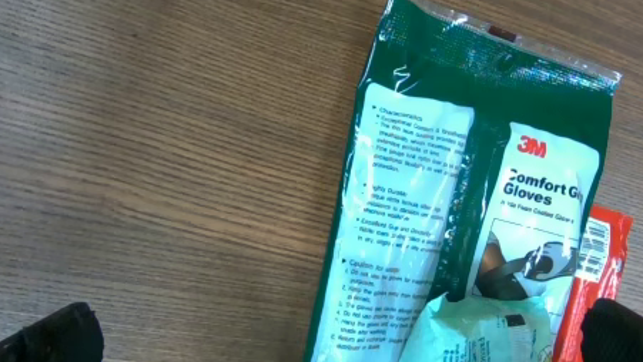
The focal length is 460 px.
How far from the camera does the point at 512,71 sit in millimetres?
209

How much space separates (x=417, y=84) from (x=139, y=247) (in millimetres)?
135

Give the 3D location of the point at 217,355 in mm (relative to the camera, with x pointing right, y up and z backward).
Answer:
(-44, -75, -202)

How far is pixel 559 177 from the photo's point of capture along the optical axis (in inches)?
8.54

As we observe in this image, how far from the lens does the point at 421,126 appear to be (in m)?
0.200

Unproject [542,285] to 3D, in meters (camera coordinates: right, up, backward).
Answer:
(0.106, -0.050, -0.218)

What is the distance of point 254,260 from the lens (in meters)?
0.204

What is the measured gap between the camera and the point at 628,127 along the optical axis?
243 mm

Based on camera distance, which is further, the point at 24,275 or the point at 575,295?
the point at 575,295

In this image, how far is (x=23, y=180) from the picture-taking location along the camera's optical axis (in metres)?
0.183

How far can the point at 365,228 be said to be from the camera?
0.644ft

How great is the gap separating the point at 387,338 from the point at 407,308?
15 millimetres

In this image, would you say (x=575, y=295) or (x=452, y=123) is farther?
(x=575, y=295)

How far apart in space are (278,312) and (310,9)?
135 millimetres

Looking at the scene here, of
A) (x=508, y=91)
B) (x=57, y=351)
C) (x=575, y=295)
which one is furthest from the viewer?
(x=575, y=295)

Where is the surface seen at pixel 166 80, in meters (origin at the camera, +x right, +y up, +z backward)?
(-0.064, 0.041, -0.192)

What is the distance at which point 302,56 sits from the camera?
0.668 ft

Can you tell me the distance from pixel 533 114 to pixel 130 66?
0.179 metres

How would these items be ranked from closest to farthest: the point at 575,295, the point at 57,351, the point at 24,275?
1. the point at 57,351
2. the point at 24,275
3. the point at 575,295

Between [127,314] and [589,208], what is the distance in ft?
0.723

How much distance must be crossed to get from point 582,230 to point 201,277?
0.599ft

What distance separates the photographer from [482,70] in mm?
206

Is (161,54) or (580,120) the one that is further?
(580,120)
